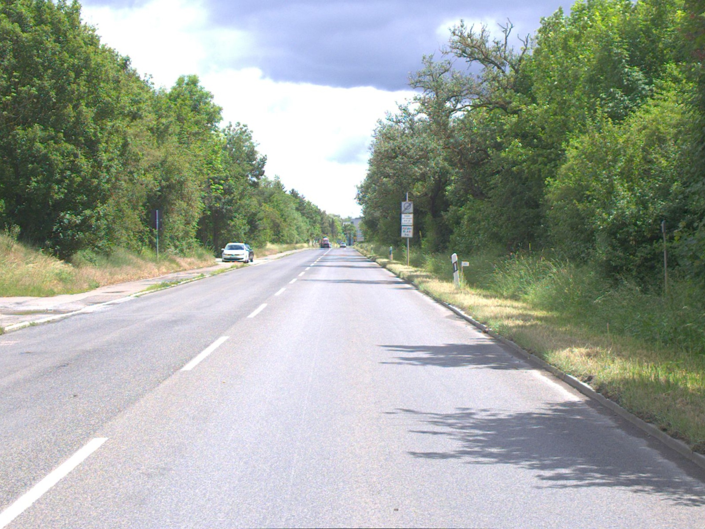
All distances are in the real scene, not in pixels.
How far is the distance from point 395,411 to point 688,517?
5.25m

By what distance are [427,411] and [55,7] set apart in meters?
43.5

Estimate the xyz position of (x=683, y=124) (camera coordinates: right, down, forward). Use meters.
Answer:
(7.10, -2.99, 32.31)

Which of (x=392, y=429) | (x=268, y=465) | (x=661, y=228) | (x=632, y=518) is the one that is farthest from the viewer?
(x=661, y=228)

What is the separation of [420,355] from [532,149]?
30.0 m

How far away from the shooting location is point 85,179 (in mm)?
52799

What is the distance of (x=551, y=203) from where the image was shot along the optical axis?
172 feet

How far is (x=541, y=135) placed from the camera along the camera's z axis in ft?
176

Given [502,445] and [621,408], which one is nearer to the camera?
[502,445]

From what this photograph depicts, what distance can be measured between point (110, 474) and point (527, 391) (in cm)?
659

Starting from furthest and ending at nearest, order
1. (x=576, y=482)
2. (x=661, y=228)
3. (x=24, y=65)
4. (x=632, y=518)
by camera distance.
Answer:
(x=24, y=65)
(x=661, y=228)
(x=576, y=482)
(x=632, y=518)

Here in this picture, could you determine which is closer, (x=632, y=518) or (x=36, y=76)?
(x=632, y=518)

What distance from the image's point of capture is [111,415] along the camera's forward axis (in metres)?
13.1

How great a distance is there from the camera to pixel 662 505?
349 inches

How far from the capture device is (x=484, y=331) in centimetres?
2572

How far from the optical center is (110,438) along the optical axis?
1155 centimetres

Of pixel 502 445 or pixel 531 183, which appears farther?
pixel 531 183

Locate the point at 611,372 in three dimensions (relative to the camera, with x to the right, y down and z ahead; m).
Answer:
(2.68, 1.11, 15.63)

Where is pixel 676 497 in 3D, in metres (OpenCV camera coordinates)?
(1.98, 1.42, 9.24)

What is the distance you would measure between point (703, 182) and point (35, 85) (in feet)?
107

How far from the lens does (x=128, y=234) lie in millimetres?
63604

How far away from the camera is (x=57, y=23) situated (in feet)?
177

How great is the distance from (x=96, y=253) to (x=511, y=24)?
59.6 feet
